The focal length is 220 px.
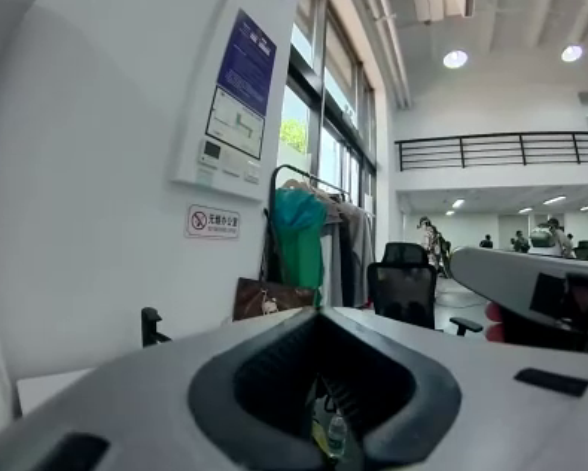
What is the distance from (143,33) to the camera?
0.463m

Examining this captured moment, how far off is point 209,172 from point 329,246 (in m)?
0.652

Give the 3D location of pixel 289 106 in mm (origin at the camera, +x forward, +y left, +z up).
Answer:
(1877, 58, 1195)

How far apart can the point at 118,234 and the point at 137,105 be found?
37.7 cm

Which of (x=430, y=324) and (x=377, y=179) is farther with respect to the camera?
(x=377, y=179)

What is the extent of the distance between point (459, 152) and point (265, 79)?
5560mm

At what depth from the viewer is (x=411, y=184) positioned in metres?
5.009

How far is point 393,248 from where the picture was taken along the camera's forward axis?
1.483m

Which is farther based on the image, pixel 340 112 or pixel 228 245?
pixel 340 112

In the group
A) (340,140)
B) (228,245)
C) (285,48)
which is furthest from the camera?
(340,140)

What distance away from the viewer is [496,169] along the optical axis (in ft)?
13.028

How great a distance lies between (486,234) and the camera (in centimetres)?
529.1

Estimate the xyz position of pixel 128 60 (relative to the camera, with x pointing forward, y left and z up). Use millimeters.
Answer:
(460, 503, 485)

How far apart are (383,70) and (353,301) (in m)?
4.997

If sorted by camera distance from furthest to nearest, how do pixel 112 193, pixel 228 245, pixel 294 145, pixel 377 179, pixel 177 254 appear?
pixel 377 179 > pixel 294 145 > pixel 228 245 > pixel 177 254 > pixel 112 193

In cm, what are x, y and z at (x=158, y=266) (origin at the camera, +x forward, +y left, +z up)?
(66.4, 42.3, -10.5)

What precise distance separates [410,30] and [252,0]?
490.1 centimetres

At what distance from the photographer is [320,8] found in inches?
86.50

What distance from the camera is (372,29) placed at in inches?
115.72

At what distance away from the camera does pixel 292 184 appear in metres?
1.172

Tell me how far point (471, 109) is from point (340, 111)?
436.1 centimetres

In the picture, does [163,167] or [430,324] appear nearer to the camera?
[163,167]

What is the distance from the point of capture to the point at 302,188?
1175mm
